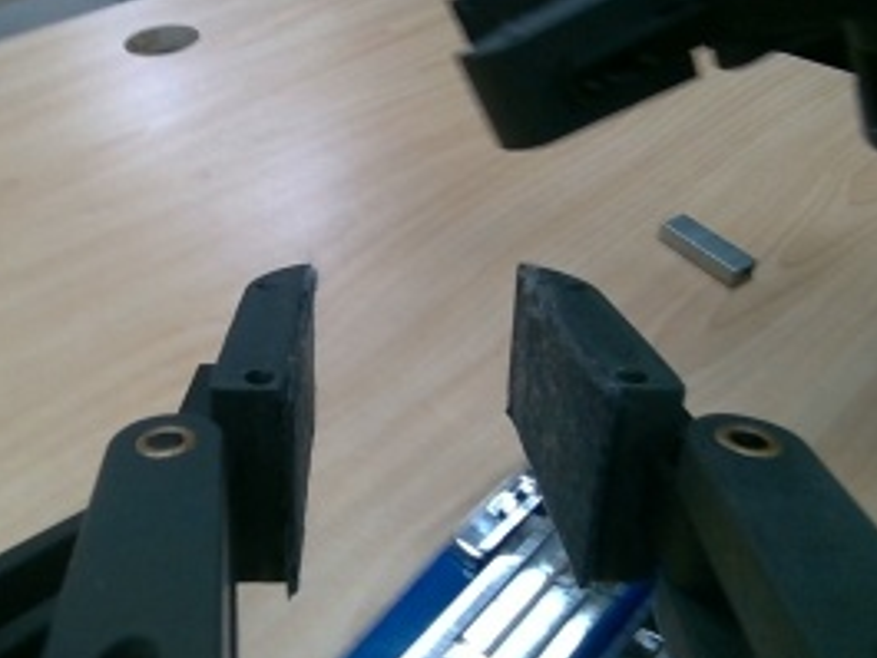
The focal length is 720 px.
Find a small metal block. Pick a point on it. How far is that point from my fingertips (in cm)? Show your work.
Where the fingertips would meet: at (402, 332), depth ≈ 11.4 cm
Small metal block: at (709, 249), depth ≈ 27.4 cm
Ahead = object depth − fingertip depth = 27.4 − 11.4 = 16.0 cm
Right of the fingertips ≈ 13.1 cm
Down from the fingertips ≈ -2.1 cm
Total distance = √(ahead² + right² + down²) = √(16.0² + 13.1² + (-2.1)²) = 20.8 cm
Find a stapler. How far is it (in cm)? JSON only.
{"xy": [507, 619], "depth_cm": 16.9}
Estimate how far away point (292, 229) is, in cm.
31.1
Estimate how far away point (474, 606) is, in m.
0.17
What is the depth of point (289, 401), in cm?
7.6
